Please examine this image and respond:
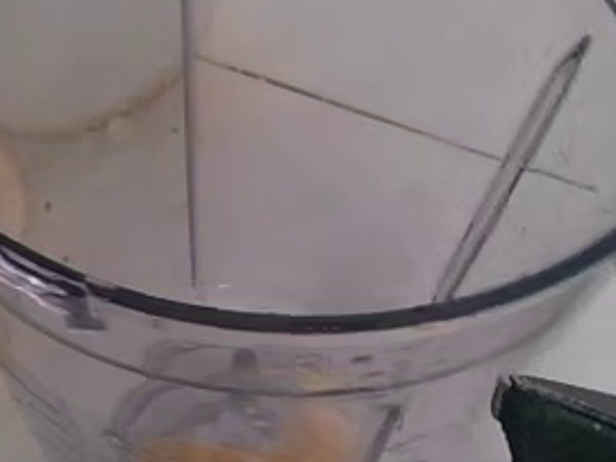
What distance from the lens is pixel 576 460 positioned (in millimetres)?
89

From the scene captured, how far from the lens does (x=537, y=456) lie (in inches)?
3.83

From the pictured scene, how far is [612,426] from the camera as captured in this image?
0.085 metres

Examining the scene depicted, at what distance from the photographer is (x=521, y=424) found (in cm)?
10.2

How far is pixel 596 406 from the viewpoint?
9.2 centimetres
